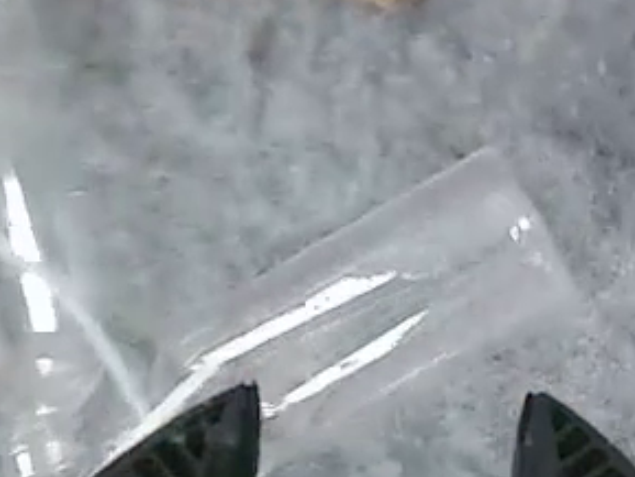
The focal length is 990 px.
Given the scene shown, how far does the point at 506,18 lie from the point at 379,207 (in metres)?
0.056

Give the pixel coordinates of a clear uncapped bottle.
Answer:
(374, 311)

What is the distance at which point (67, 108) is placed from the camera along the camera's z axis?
0.250 metres

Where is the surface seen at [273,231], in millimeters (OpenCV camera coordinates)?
(-11, -2, 250)

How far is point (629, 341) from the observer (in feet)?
0.816

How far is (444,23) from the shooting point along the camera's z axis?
245 mm

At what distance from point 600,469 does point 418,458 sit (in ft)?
0.475

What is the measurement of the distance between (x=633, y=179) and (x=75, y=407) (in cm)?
15.3

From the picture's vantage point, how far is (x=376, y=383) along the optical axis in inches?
9.93

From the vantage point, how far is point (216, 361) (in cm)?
25.3

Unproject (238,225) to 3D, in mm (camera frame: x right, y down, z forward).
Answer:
(-20, -3, 251)

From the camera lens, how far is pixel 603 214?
24.7 cm

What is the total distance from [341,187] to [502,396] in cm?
6.7

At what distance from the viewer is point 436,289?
0.250 meters

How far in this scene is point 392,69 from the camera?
0.808 feet
